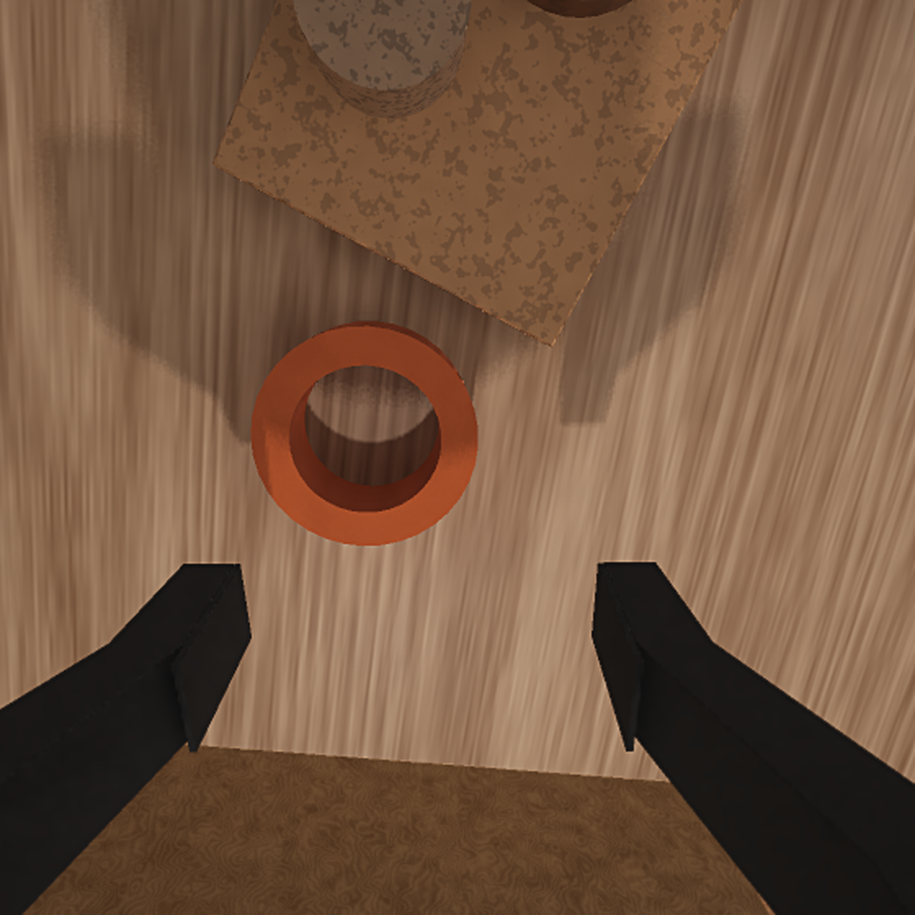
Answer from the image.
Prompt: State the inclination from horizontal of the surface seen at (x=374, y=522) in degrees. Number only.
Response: 0

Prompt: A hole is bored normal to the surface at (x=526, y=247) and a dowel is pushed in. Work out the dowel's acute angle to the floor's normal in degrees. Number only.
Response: 0

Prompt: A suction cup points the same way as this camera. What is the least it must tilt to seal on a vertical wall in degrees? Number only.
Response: 74

